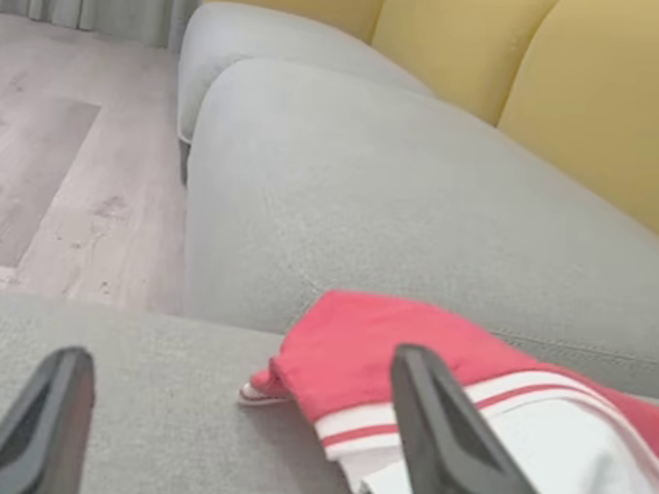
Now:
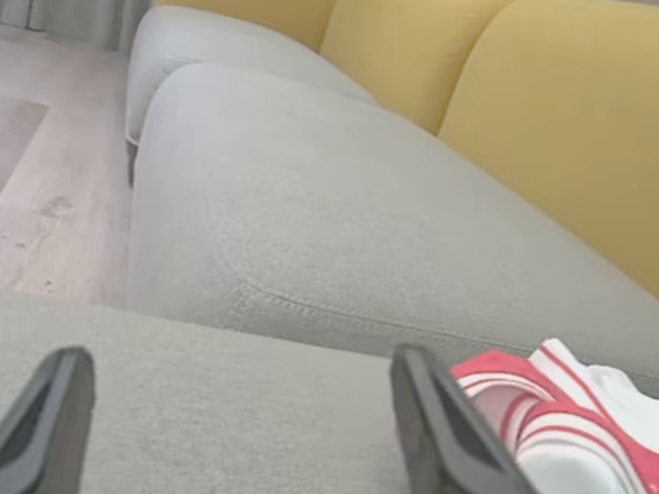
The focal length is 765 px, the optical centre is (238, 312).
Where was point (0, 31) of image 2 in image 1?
[52, 32]
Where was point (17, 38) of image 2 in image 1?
[69, 38]
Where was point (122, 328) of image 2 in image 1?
[193, 339]
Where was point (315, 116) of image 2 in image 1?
[373, 110]
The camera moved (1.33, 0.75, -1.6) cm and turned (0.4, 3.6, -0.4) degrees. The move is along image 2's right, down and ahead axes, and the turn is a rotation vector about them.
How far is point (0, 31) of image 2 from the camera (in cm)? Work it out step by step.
In image 1: (52, 32)
Lens distortion: small
Without the rotation = (52, 32) rotated by (-0.4, -3.6, 0.4) degrees = (3, 32)
Shift in x = 3 - 0 = 3 px, too small to triangulate
Depth ≈ 301.5 cm
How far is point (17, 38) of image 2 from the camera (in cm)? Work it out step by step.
In image 1: (69, 38)
Lens distortion: small
Without the rotation = (69, 38) rotated by (-0.4, -3.6, 0.4) degrees = (20, 38)
Shift in x = 20 - 17 = 3 px, too small to triangulate
Depth ≈ 298.7 cm
